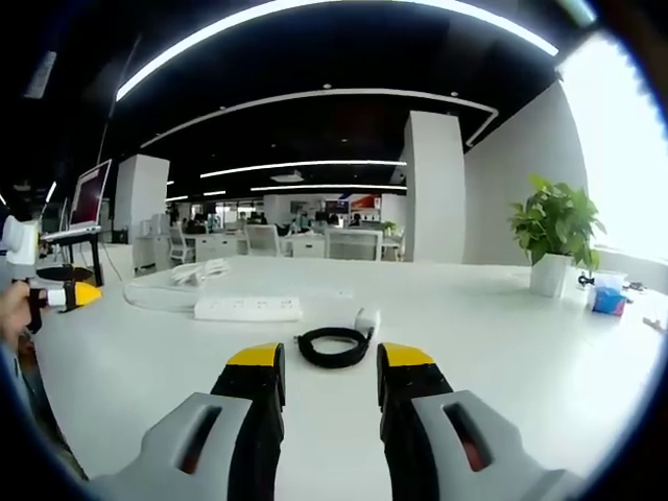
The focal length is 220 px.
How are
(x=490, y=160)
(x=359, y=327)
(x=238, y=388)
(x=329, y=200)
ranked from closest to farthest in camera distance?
(x=238, y=388) → (x=359, y=327) → (x=490, y=160) → (x=329, y=200)

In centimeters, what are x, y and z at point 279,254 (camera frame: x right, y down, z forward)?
(-62.7, 5.1, 256.2)

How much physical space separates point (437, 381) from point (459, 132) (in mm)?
3350

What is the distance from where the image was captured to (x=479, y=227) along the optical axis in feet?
9.697

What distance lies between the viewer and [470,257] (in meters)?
3.215

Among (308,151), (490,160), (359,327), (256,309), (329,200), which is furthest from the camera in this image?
(329,200)

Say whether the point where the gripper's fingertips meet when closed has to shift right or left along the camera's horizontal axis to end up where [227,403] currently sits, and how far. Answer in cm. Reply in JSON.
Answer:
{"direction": "left", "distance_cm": 5.0}

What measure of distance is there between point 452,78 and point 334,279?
264.8 cm

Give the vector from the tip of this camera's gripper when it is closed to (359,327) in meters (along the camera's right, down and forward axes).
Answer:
(0.032, 0.067, 0.206)

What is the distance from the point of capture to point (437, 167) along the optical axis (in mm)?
2526

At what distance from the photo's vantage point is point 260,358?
0.288ft

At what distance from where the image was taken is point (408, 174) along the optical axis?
9.702 feet

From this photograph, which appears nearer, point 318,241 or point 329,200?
point 318,241

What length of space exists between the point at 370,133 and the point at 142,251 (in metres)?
4.897

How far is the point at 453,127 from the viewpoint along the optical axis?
93.73 inches

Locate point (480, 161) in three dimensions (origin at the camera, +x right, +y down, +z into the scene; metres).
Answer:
(2.367, -1.414, 2.725)

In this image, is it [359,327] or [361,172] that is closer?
[359,327]

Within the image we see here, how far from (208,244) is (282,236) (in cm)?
110.1

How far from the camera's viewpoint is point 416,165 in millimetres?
2576

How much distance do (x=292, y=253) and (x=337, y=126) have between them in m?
2.288

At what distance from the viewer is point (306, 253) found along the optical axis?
2.589 m

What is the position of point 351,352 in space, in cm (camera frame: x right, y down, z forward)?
(2.4, 13.0, 25.7)

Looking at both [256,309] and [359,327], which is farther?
[256,309]

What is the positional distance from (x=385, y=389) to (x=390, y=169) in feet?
16.992

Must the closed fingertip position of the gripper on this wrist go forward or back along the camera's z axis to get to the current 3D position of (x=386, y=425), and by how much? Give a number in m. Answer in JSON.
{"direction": "back", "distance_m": 0.066}

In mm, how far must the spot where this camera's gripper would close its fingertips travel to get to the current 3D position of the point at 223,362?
207

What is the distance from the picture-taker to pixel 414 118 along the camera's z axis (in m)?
2.460
